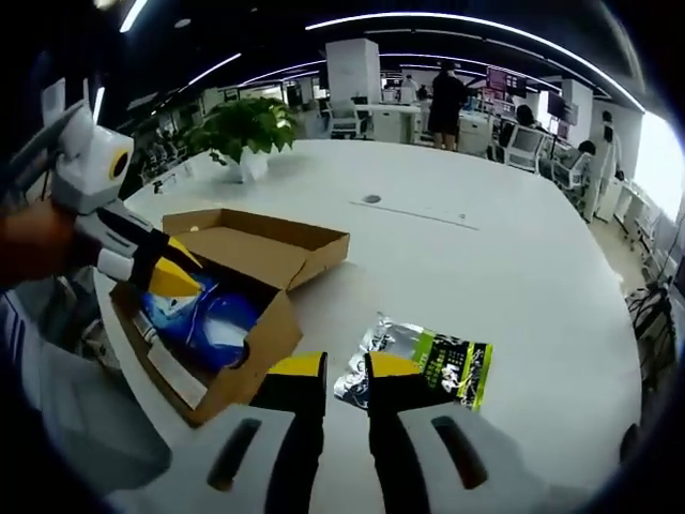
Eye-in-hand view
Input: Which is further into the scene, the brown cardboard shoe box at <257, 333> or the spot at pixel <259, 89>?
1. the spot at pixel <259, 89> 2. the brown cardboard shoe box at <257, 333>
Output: 1.
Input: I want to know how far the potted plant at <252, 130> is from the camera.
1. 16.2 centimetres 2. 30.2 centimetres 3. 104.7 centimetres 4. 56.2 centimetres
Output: 4.
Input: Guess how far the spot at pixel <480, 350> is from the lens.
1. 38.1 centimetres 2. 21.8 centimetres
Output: 2.
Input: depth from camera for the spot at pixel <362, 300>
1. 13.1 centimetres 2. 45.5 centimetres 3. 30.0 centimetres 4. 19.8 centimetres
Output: 3.
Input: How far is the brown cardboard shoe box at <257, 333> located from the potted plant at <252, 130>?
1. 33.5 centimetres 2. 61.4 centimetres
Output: 2.
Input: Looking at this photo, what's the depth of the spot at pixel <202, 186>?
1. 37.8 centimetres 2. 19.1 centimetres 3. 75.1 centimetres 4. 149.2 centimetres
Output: 3.
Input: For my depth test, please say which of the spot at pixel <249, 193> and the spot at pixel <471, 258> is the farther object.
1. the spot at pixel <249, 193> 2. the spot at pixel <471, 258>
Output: 1.
